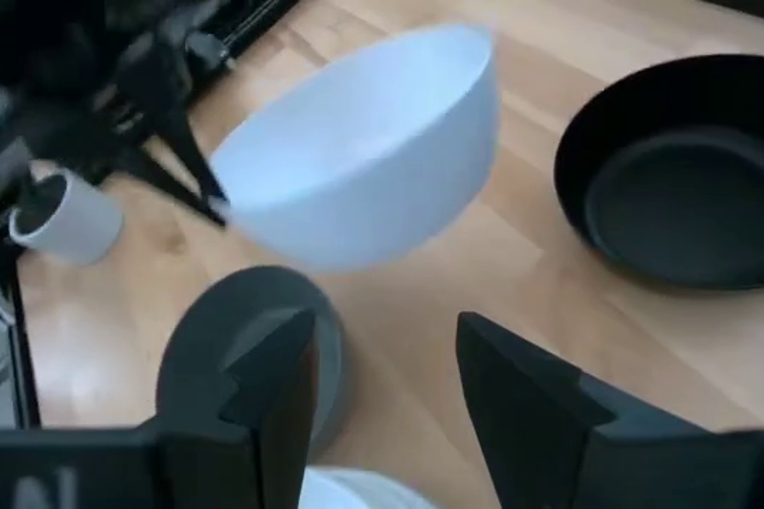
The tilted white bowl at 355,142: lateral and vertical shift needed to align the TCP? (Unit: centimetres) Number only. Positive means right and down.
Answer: [-1.1, -2.2]
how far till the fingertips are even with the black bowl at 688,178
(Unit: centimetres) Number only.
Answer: 21.7
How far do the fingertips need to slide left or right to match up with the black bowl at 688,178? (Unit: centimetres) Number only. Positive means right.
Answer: +22.0
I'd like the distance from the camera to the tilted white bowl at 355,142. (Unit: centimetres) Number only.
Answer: 28.8
